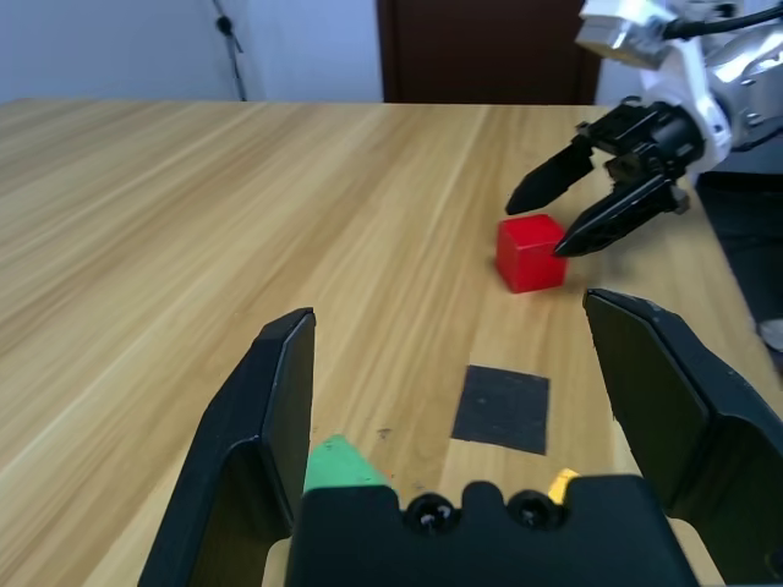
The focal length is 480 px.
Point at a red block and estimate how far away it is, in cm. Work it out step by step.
Location: (526, 262)
Edge pixels: (527, 216), (533, 289)
Size in the image = sqrt((533 - 527)**2 + (289 - 216)**2) = 73 px
Actual size ~ 5.3 cm
Depth = focal length * actual size / size in the image = 480 * 5.3 / 73 = 34.8 cm
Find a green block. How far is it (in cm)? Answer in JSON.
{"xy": [335, 464], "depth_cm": 20.0}
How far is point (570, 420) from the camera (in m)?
0.26
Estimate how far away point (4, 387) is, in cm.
30.2
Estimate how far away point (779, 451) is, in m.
0.07
